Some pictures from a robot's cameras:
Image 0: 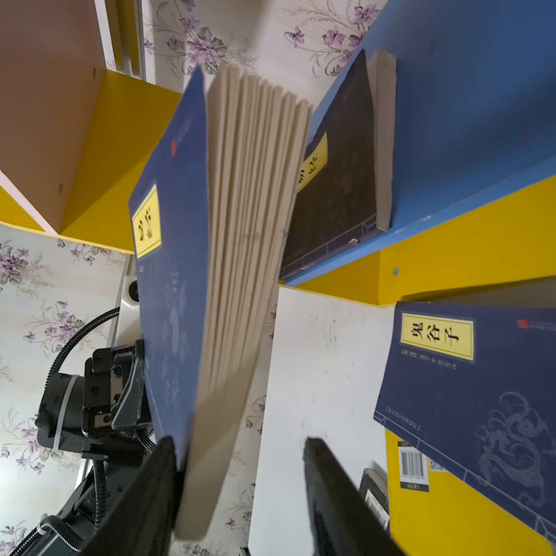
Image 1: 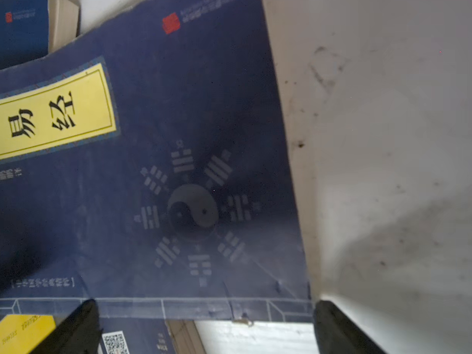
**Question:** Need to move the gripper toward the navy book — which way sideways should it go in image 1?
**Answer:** Left.

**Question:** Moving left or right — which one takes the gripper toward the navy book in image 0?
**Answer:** Right.

